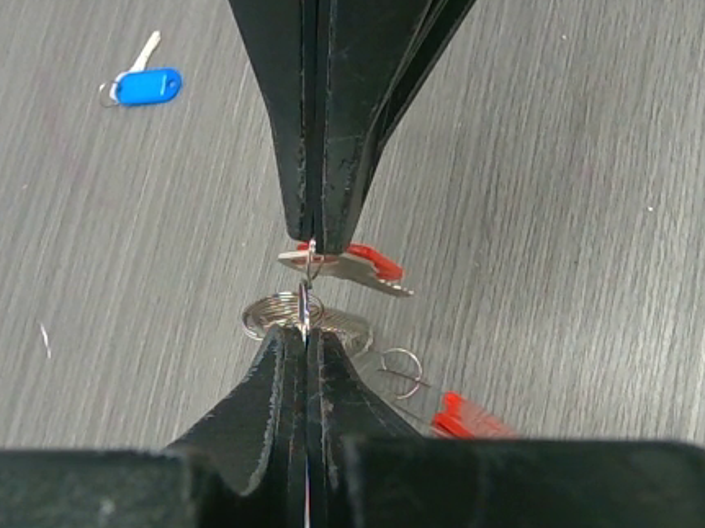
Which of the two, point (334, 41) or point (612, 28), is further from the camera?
point (612, 28)
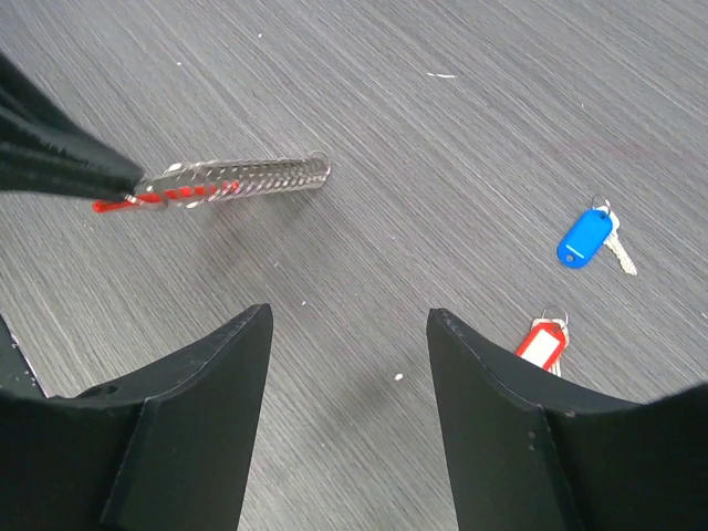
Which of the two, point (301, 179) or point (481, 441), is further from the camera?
point (301, 179)
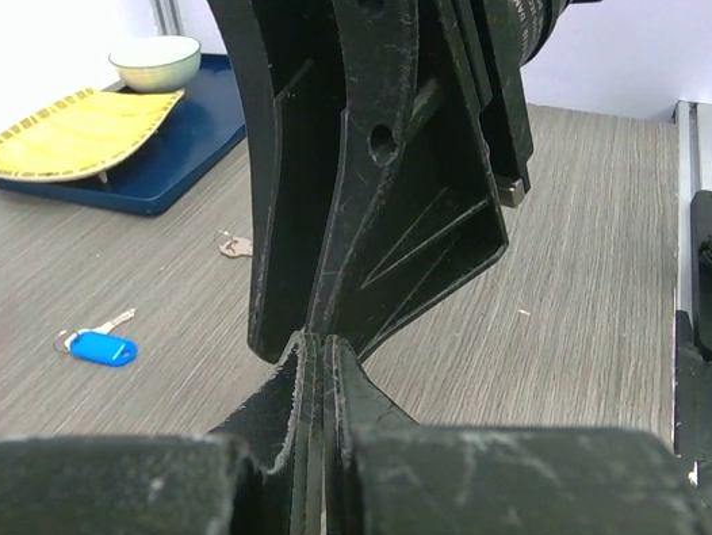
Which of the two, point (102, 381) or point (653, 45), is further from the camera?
point (653, 45)
